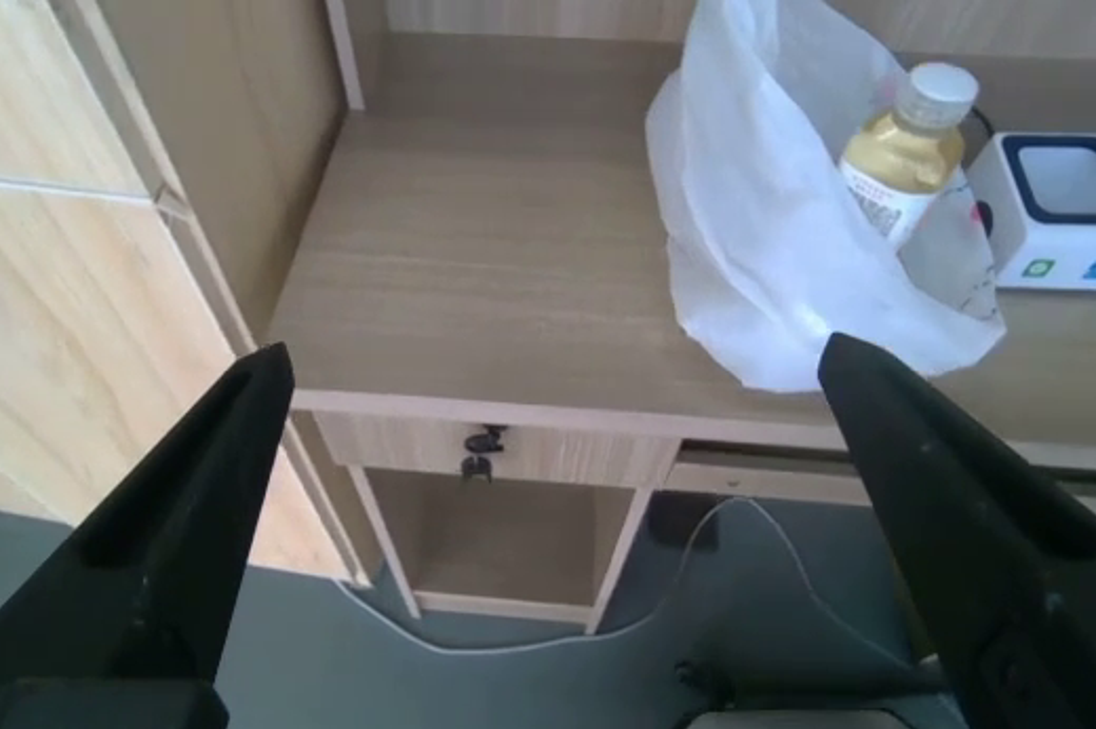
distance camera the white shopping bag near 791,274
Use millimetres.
The depth is 439 millimetres.
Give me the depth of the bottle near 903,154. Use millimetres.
The camera is 411 millimetres from the bottle near 903,154.
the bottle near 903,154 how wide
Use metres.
About 0.056 metres across.
